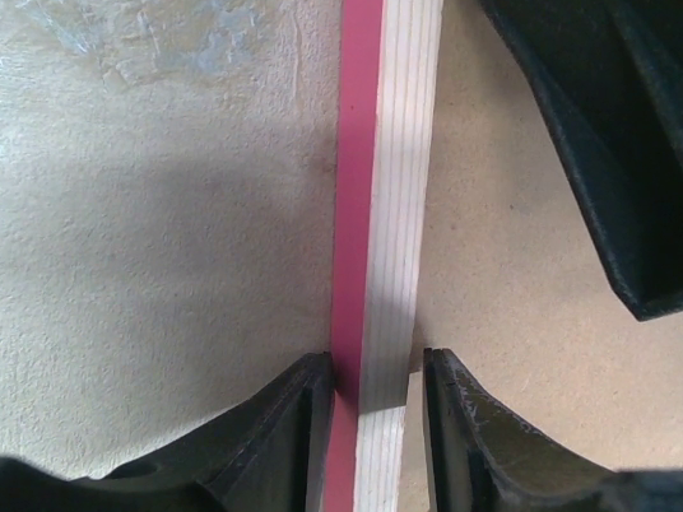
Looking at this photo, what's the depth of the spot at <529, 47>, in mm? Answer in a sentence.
The spot at <529, 47> appears at a camera distance of 104 mm.

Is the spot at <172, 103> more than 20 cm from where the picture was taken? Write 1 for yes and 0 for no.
0

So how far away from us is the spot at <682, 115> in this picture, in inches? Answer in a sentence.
From the viewpoint of this photo, the spot at <682, 115> is 3.2 in away.

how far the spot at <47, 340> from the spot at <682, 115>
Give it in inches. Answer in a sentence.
The distance of the spot at <47, 340> from the spot at <682, 115> is about 5.1 in.

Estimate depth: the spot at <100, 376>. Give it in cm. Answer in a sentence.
Measured from the camera, the spot at <100, 376> is 13.0 cm away.

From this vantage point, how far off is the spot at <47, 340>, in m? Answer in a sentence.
Looking through the camera, the spot at <47, 340> is about 0.123 m away.

